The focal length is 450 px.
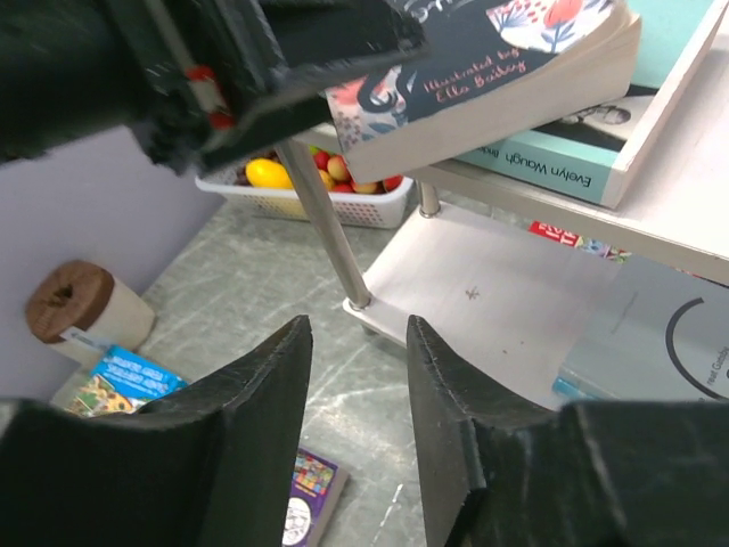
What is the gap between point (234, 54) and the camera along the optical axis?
12.1cm

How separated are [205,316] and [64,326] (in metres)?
0.18

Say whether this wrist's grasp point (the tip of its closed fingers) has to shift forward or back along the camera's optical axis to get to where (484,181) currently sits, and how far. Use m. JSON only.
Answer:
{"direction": "forward", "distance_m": 0.072}

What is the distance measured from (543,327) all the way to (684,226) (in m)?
0.30

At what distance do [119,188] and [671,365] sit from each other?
2.390 feet

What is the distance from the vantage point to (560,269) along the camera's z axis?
0.50m

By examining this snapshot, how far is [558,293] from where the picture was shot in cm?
48.8

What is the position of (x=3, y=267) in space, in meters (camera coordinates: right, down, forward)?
(-0.479, -0.005, 0.574)

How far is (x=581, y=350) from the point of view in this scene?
15.72 inches

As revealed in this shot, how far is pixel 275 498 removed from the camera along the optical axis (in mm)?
97

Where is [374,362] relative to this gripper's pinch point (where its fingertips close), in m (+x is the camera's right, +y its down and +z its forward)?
(0.006, 0.097, 0.411)

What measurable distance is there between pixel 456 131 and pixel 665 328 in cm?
32.1

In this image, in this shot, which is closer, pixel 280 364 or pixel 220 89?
pixel 280 364

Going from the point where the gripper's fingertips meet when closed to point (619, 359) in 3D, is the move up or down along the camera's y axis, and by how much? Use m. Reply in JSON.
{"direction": "down", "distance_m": 0.059}

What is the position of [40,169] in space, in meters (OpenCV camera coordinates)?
(-0.432, -0.132, 0.575)

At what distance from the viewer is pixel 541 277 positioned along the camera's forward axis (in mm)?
503

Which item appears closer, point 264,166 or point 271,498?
point 271,498

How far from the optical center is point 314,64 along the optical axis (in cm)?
14.3

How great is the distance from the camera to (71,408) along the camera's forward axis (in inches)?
23.13

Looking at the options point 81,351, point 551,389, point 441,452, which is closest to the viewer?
point 441,452

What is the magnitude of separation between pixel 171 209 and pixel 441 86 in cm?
67.4

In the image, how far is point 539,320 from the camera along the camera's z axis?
474mm

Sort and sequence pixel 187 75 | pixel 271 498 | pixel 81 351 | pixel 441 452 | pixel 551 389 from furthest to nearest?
1. pixel 81 351
2. pixel 551 389
3. pixel 187 75
4. pixel 271 498
5. pixel 441 452

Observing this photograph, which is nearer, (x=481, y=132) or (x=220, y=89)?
(x=220, y=89)

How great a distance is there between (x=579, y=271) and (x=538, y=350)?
0.356 feet

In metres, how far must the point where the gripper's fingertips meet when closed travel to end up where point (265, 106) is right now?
0.07

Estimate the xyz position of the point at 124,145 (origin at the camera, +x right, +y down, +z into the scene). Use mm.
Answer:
(-367, -185, 655)
